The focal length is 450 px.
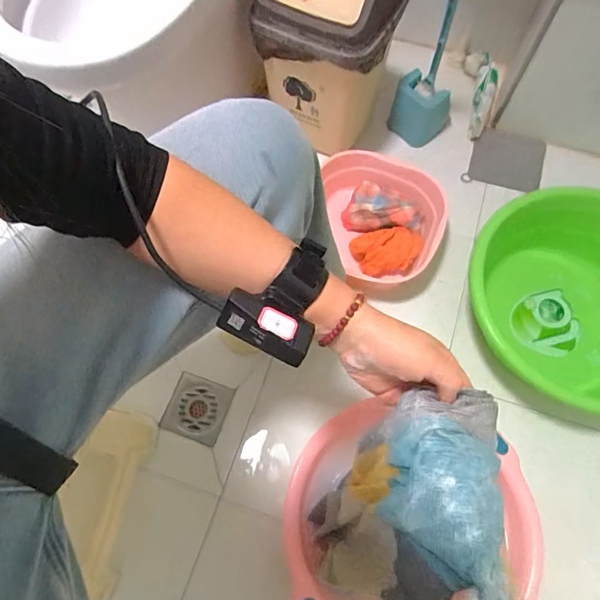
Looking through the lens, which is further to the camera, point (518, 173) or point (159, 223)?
point (518, 173)

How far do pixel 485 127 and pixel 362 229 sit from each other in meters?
0.40

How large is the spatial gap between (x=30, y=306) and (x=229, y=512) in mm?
477

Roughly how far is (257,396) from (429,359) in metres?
0.49

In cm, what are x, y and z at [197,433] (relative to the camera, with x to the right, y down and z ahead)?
(-17.4, 22.8, 76.3)

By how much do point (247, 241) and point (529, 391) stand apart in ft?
2.20

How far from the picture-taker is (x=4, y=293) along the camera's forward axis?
0.39 metres

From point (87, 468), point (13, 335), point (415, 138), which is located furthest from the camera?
point (415, 138)

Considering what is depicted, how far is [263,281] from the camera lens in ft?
1.13

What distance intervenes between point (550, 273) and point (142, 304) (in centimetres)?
77.7

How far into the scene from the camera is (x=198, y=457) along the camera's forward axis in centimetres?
74.6

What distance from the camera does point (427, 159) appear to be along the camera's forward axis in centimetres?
100.1

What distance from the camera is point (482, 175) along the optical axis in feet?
3.59

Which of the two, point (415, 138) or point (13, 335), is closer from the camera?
point (13, 335)

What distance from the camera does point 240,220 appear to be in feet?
1.10

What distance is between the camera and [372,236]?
33.94 inches

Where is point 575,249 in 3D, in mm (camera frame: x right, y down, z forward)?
(525, -97, 852)

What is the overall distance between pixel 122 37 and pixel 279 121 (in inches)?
28.42

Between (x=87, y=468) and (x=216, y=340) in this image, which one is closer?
(x=87, y=468)

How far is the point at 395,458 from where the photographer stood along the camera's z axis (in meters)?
0.35

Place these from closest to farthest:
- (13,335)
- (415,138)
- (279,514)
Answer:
(13,335) → (279,514) → (415,138)

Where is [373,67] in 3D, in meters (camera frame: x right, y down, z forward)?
(0.121, -0.383, 0.737)

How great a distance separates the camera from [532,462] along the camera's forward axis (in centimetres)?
75.7
